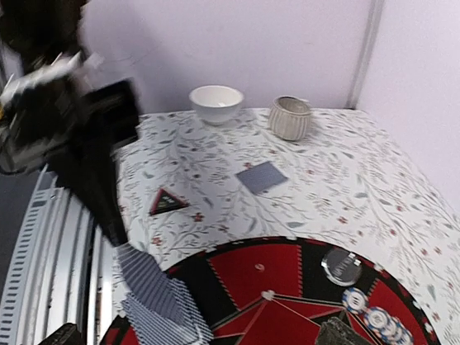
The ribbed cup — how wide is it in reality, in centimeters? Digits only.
9.0
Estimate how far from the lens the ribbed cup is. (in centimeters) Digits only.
54.4
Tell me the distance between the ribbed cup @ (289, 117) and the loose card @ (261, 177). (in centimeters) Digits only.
14.9
